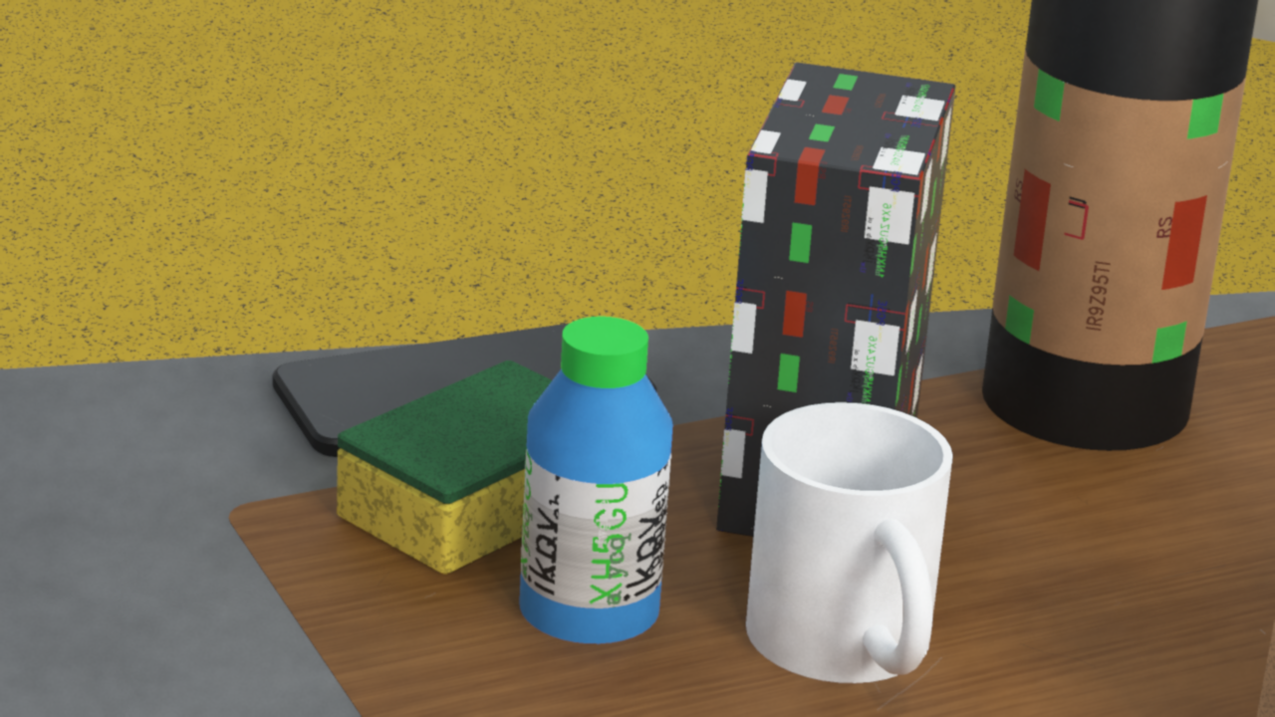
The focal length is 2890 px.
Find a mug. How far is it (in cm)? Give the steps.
Pixel: (846, 544)
Edges: (831, 680), (862, 404)
Size in pixels = sqrt((862 - 831)**2 + (680 - 404)**2) = 278 px
Actual size ~ 10.1 cm
Distance from the camera = focal length * actual size / size in pixels = 2890 * 10.1 / 278 = 105.0 cm
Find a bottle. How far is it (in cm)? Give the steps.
Pixel: (596, 489)
Edges: (587, 643), (606, 317)
Size in pixels = sqrt((606 - 587)**2 + (643 - 317)**2) = 327 px
Actual size ~ 11.8 cm
Distance from the camera = focal length * actual size / size in pixels = 2890 * 11.8 / 327 = 104.3 cm
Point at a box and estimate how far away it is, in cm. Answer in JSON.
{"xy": [833, 258], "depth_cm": 105.0}
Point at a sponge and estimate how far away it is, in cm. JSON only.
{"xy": [443, 468], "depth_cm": 106.9}
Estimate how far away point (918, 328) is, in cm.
112.0
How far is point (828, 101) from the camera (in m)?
1.089
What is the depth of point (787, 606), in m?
1.019
